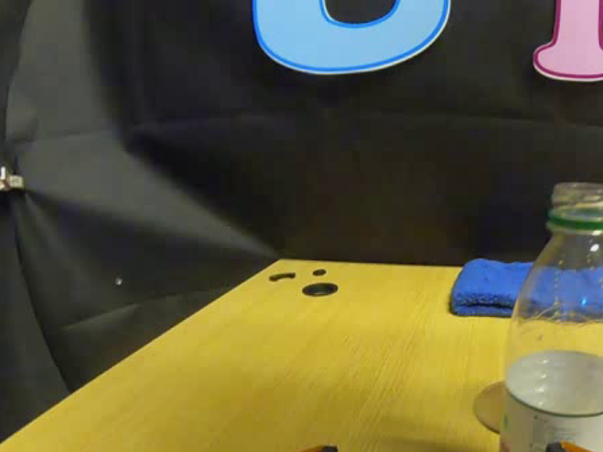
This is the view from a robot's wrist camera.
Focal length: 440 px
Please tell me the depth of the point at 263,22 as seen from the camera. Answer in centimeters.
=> ~57.4cm.
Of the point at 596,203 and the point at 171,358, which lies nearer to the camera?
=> The point at 596,203.
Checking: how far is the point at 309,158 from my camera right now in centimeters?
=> ~64.5cm.
